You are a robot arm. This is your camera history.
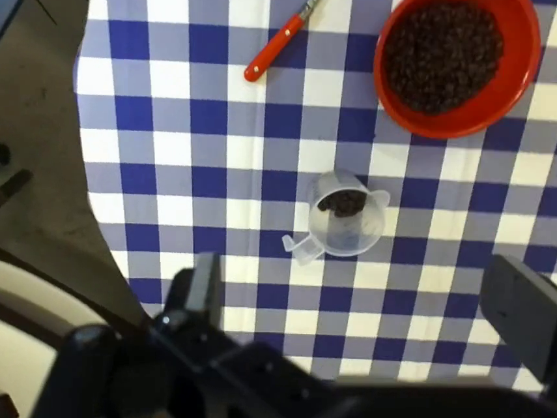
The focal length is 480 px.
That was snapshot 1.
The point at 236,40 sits 52.8 cm from the camera.
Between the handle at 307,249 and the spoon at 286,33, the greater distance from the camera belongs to the handle.
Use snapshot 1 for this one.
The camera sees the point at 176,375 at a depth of 11.0 cm.
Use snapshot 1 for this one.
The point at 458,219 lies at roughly 62.2 cm from the camera.
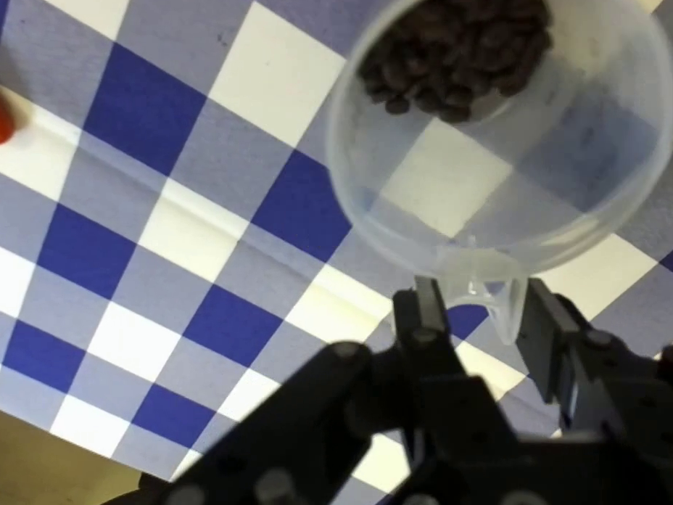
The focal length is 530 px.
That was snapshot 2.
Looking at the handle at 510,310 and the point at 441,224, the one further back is the point at 441,224.
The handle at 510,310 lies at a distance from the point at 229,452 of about 10.3 cm.
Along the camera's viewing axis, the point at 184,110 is 22.9 cm out.
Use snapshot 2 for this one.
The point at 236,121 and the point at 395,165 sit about 6.9 cm from each other.
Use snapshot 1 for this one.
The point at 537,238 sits 63.7 cm from the camera.
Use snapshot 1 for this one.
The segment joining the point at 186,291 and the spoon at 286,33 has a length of 43.9 cm.
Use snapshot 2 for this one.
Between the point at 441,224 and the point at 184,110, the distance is 12.0 cm.
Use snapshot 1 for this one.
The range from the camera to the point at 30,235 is 141.8 cm.
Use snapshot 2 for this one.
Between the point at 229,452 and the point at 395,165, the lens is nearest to the point at 229,452.
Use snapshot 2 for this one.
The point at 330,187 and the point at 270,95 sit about 4.6 cm from each other.
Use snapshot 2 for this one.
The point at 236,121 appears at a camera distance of 22.8 cm.
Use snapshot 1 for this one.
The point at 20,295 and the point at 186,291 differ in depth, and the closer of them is the point at 186,291.
